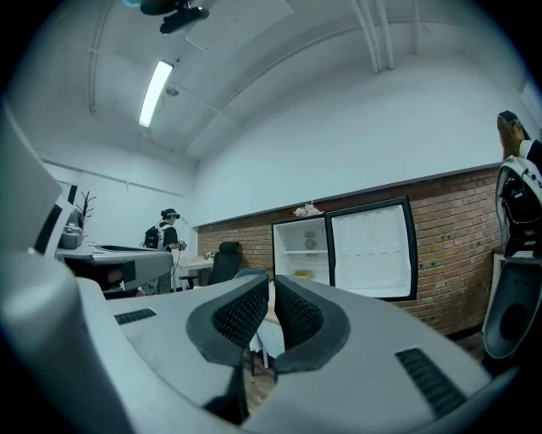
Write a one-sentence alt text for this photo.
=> A wide-angle view from a robot gripper shows a room with a brick lower wall, an open white cabinet and a person standing in the background.
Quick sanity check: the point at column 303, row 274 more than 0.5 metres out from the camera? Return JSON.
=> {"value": true}
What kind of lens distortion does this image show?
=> Wide fisheye distortion with dark corners
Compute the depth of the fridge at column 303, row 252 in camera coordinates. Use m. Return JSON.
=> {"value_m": 0.91}
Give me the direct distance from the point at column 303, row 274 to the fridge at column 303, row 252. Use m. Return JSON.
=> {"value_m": 0.22}
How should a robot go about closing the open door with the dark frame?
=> Push the door gently along its swing from the free edge, keeping the gripper clear of the gap as it shuts.
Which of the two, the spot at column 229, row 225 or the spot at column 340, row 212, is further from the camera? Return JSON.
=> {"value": "spot at column 229, row 225"}
